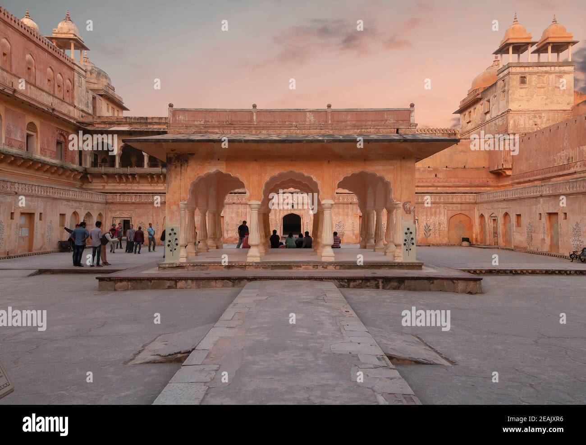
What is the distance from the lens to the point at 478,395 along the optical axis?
366cm

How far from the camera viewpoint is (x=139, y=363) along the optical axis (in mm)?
4555

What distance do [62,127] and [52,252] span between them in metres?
11.3

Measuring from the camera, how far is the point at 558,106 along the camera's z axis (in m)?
28.8

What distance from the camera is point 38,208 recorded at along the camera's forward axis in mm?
18766

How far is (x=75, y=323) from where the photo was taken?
6.36 metres

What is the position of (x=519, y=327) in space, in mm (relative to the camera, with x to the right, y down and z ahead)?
(3611, 1671, 6227)

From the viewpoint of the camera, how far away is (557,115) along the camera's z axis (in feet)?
94.4

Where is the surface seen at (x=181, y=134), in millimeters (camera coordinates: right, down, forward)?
(-3714, -2941, 12977)

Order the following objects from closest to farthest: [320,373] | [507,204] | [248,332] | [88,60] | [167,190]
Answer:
1. [320,373]
2. [248,332]
3. [167,190]
4. [507,204]
5. [88,60]

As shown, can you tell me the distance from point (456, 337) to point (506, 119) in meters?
28.7

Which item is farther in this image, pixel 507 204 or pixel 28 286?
pixel 507 204

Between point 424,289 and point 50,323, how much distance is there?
8.01 meters

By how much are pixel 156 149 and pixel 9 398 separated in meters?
9.00

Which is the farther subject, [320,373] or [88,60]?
[88,60]

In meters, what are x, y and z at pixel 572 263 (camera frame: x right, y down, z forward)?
(10.35, 1.50, 14.45)

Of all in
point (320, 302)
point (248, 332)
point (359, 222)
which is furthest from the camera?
point (359, 222)

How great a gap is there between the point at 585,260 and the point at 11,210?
76.3ft

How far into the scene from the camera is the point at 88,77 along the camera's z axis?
3491cm

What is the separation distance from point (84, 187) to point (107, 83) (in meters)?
13.0

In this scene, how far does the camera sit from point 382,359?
4.02 m

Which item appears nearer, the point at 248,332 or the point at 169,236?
the point at 248,332

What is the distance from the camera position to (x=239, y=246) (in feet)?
56.9
